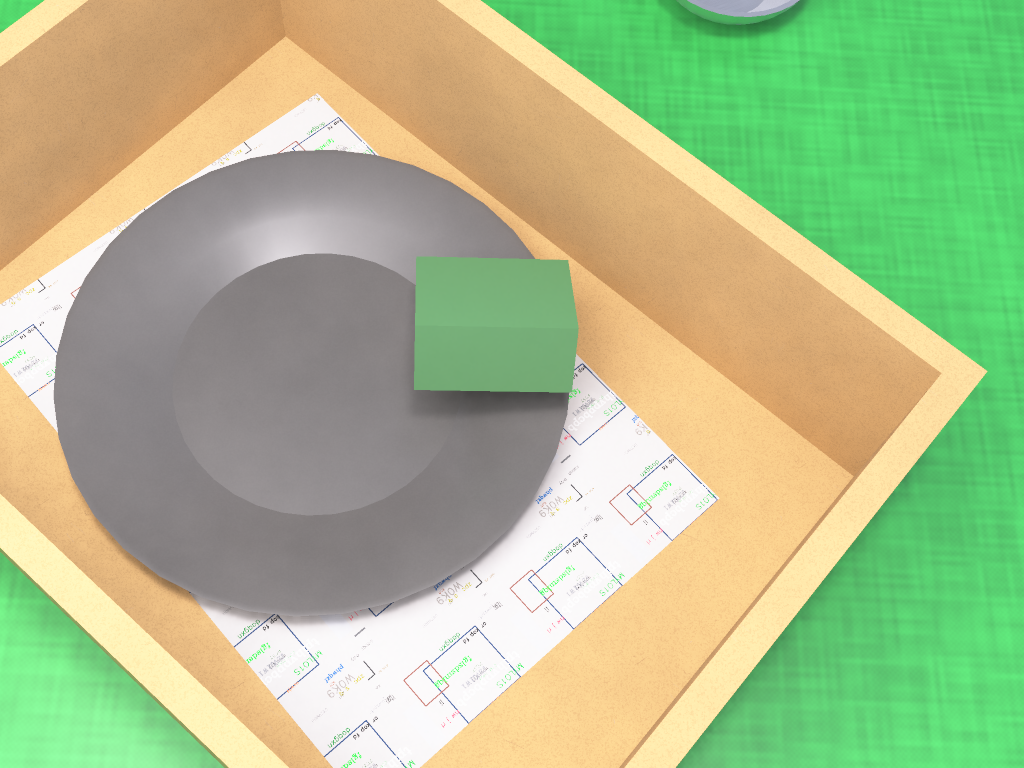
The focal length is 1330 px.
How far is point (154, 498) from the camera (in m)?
0.587
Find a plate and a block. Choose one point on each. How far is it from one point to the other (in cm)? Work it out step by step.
Plate: at (292, 389), depth: about 62.2 cm
Block: at (494, 325), depth: about 56.1 cm
Difference across the image: about 9.9 cm
Depth difference = 62.2 - 56.1 = 6.1 cm
Distance = sqrt(difference across the image^2 + depth difference^2) = sqrt(9.9^2 + 6.1^2) = 11.6 cm
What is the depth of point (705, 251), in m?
0.574
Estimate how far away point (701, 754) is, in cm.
57.2
